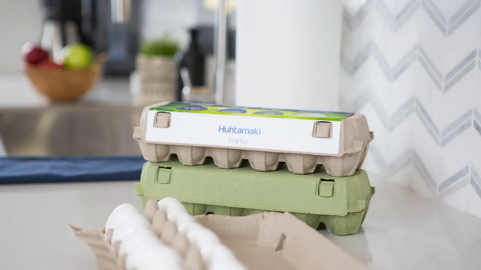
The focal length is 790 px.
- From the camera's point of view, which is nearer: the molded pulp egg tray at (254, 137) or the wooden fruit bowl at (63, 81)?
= molded pulp egg tray
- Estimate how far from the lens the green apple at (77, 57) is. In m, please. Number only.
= 2.103
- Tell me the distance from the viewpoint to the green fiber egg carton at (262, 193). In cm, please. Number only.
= 97.4
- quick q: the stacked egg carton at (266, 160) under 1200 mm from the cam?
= yes
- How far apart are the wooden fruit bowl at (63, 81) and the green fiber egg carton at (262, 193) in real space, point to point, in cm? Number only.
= 123.7
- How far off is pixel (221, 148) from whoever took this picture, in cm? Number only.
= 98.1
